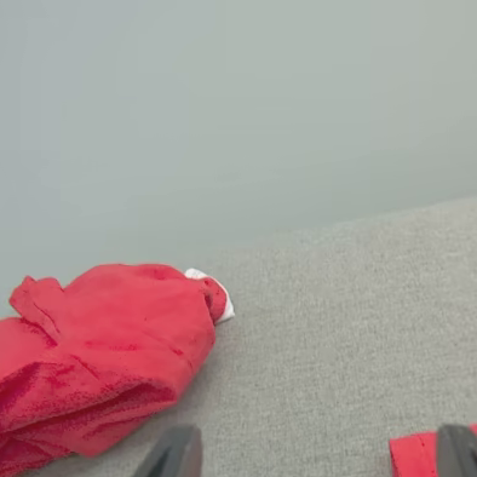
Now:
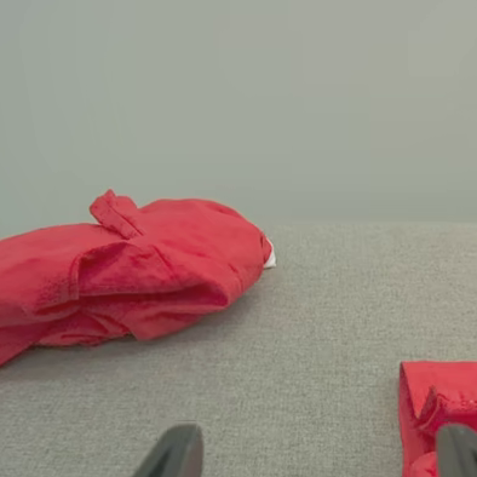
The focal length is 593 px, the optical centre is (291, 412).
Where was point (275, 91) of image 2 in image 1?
[210, 89]
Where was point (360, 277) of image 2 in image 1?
[330, 313]
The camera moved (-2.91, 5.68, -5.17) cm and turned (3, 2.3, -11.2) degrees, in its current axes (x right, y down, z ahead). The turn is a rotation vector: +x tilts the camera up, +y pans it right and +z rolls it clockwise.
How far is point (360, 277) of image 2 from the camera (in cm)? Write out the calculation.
Same point in image 1: (330, 313)
Lens distortion: small
With the camera's turn undone = (330, 313) rotated by (-3, -2.3, 11.2) degrees = (321, 352)
Shift in y = 352 − 277 = 75 px
Pixels from centre = 352 − 412 = -60 px
Depth = (focal length × move down − pixels from centre × move ahead) / shift = (593 × 5.68 − (-60) × (-5.17)) / 75 = (3368.24 − 310.2) / 75 = 3058.04 / 75 = 40.8 cm
